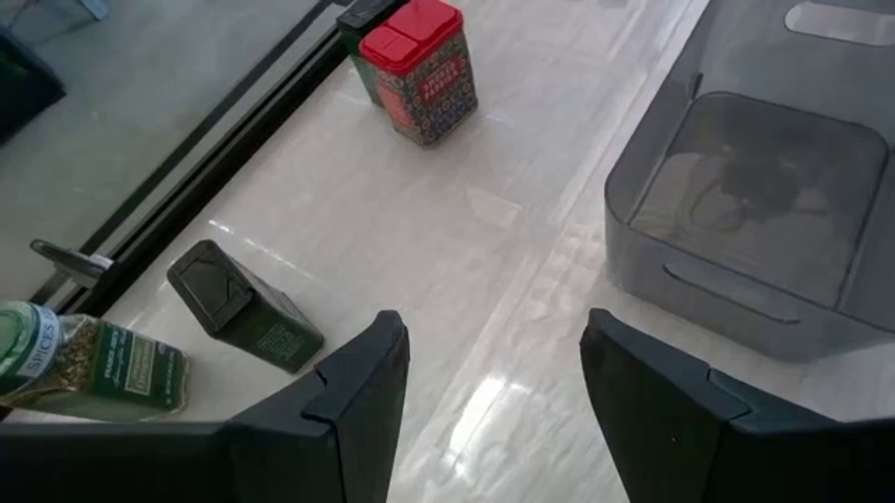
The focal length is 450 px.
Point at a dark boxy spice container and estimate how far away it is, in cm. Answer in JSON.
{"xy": [246, 313], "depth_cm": 22.8}
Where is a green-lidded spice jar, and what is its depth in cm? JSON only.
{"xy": [88, 370], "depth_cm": 23.5}
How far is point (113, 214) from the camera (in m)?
1.713
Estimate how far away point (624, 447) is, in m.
0.084
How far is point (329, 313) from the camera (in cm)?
30.8
